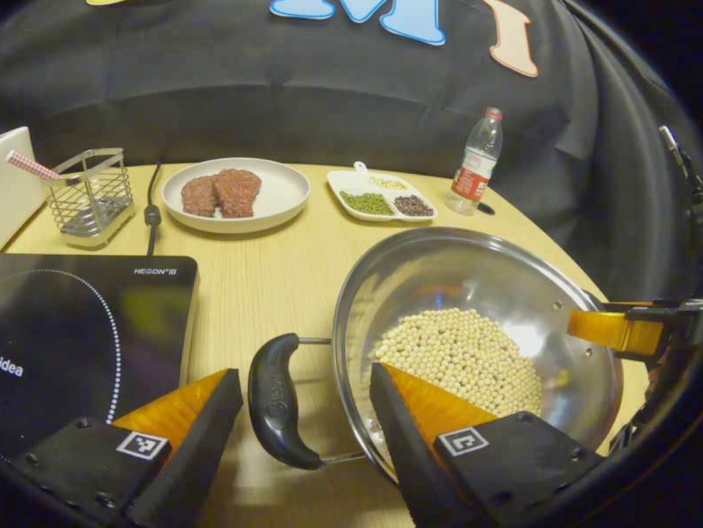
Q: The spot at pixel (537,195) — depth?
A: The spot at pixel (537,195) sits about 0.581 m away.
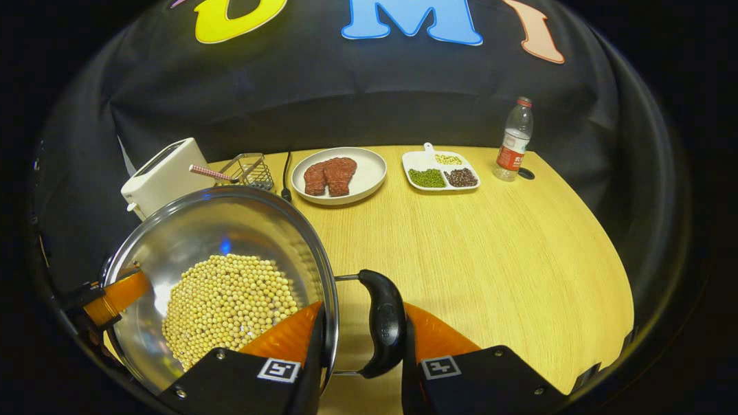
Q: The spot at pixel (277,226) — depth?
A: The spot at pixel (277,226) sits about 0.184 m away.
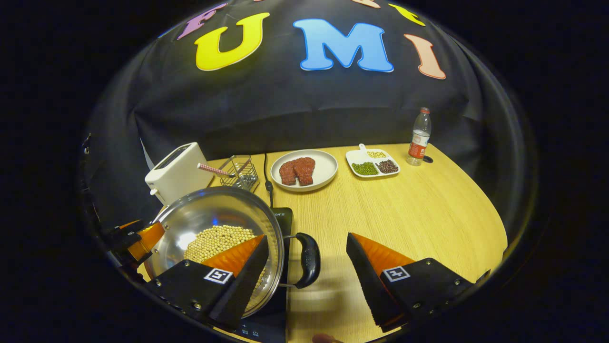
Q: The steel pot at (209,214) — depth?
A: The steel pot at (209,214) sits about 0.251 m away.
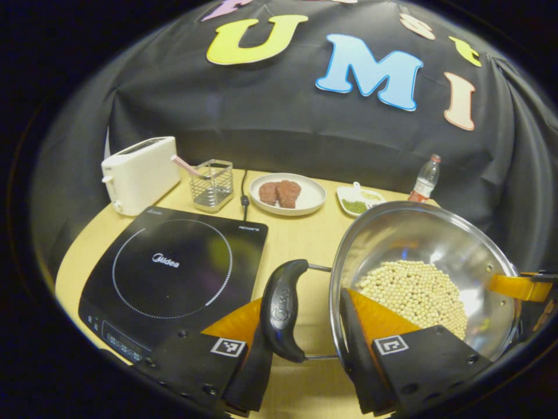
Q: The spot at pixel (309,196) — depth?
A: The spot at pixel (309,196) sits about 0.536 m away.
